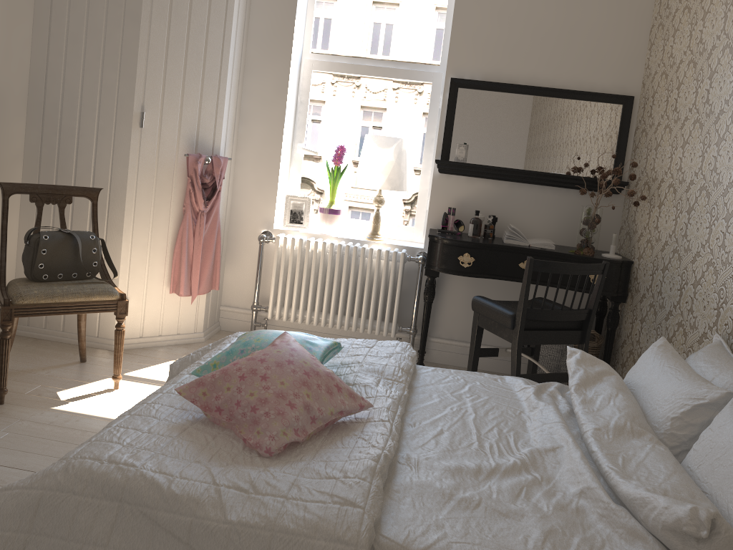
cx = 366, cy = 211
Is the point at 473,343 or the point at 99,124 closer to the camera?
the point at 473,343

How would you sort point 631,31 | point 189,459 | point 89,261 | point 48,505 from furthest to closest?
point 631,31
point 89,261
point 189,459
point 48,505

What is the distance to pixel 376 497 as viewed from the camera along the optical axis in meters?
1.29

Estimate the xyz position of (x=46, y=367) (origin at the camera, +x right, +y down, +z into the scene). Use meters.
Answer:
(-1.57, 0.77, 3.11)

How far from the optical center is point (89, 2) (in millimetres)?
3342

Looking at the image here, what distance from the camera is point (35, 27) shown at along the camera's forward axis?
3.39 meters

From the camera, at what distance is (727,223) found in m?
2.34

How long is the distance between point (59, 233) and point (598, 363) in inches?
92.0

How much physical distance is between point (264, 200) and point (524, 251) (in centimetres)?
162

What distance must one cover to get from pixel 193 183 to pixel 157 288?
24.8 inches

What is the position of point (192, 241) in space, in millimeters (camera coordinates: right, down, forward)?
(-992, 173, 3596)

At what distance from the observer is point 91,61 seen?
3364 mm

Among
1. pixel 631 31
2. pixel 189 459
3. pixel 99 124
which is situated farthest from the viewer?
pixel 631 31

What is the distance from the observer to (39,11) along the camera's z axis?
11.1 feet

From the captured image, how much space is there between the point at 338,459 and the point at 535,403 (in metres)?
0.80

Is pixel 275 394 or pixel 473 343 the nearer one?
pixel 275 394

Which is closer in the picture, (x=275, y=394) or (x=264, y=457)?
(x=264, y=457)

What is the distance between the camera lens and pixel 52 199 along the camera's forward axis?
312 cm

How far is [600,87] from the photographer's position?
3.67 metres

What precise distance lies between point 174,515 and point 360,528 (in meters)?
0.37

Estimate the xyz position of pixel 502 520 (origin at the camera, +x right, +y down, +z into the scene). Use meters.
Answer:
(0.29, 0.65, 1.33)

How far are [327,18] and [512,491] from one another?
3338 millimetres

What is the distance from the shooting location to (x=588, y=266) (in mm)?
2861
